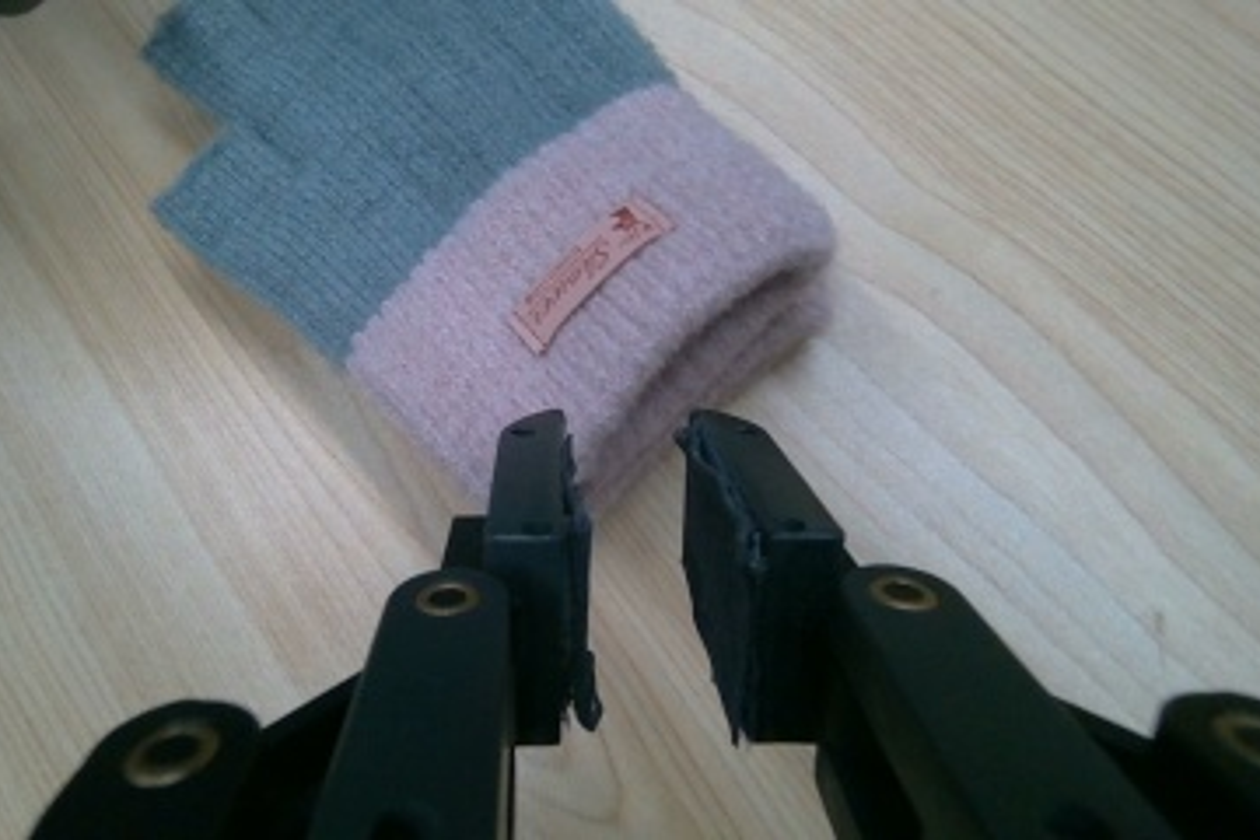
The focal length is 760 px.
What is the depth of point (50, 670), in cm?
15.9
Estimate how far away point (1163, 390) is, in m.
0.15
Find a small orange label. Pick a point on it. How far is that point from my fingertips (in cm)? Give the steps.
Where the fingertips would meet: pixel (622, 464), depth ≈ 11.2 cm
Small orange label: pixel (638, 222), depth ≈ 14.2 cm
Forward = object depth − fingertip depth = 14.2 − 11.2 = 3.0 cm
Right of the fingertips ≈ 0.5 cm
Down from the fingertips ≈ -4.3 cm
Total distance = √(forward² + right² + down²) = √(3.0² + 0.5² + (-4.3)²) = 5.3 cm
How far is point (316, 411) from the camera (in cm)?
16.9
